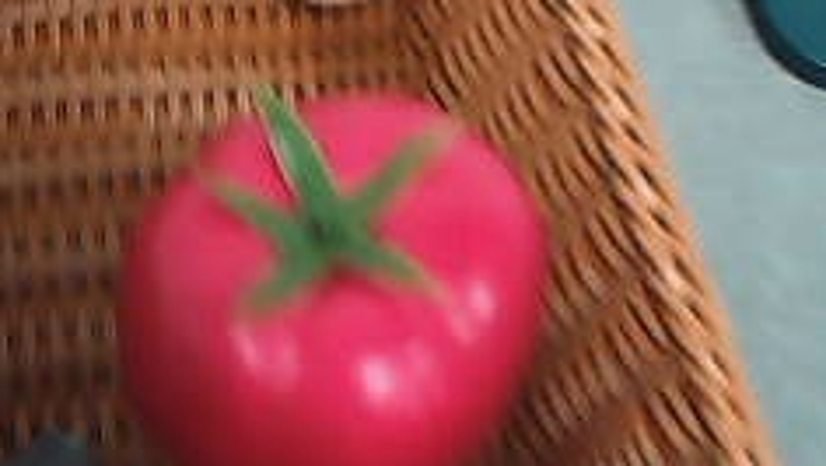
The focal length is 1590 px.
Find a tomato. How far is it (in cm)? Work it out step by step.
Position in the image: (330, 292)
Opposite edges: (120, 304), (540, 304)
Apparent size = 540 − 120 = 420 px
True size ≈ 7.8 cm
Depth = focal length × true size / apparent size = 1590 × 7.8 / 420 = 29.5 cm
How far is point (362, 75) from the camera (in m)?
0.389
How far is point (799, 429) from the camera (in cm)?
38.0
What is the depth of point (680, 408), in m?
0.310
